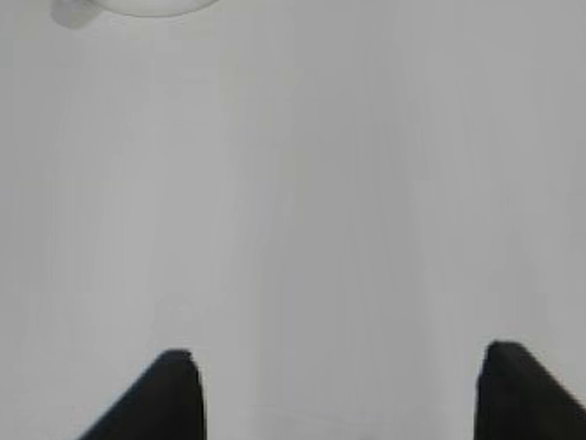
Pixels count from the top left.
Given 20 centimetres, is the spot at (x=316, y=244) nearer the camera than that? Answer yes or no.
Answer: No
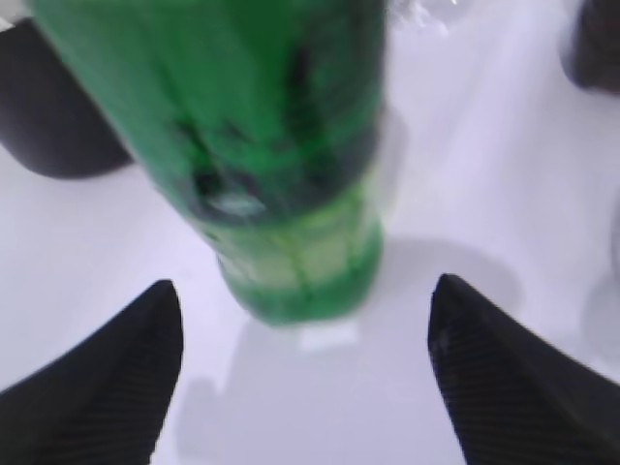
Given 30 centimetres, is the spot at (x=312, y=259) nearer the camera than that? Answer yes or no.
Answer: Yes
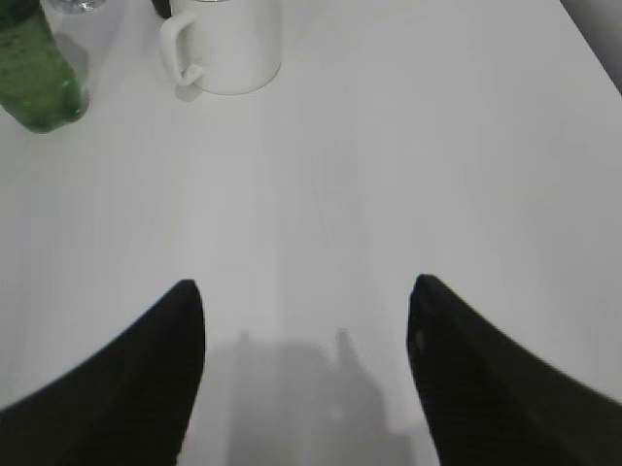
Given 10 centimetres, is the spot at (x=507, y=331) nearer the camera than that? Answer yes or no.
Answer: No
